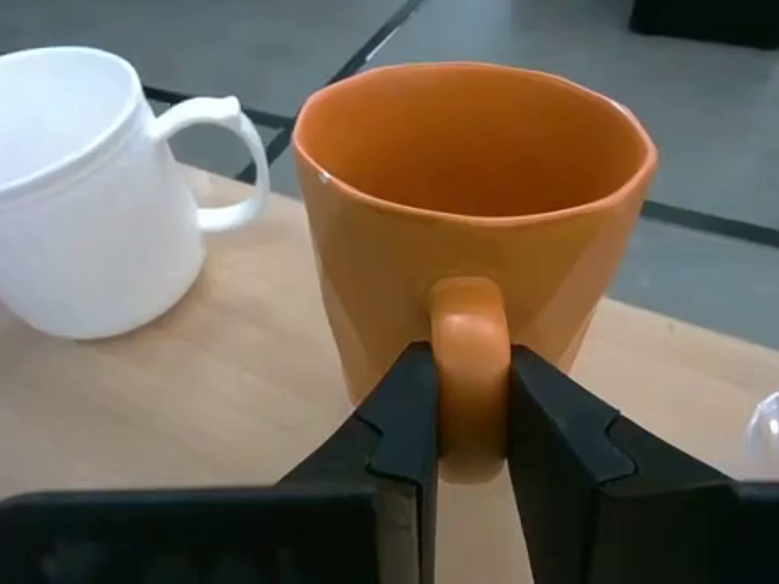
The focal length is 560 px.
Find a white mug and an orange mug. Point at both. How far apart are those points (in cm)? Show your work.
White mug: pixel (55, 237), depth ≈ 18.7 cm
Orange mug: pixel (475, 165), depth ≈ 16.9 cm
Gap across the image ≈ 14.2 cm
Depth gap = 18.7 - 16.9 = 1.8 cm
Straight-line distance = sqrt(gap across the image^2 + depth gap^2) = sqrt(14.2^2 + 1.8^2) = 14.3 cm
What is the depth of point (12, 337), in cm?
23.6
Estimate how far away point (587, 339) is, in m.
0.228
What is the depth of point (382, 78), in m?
0.153
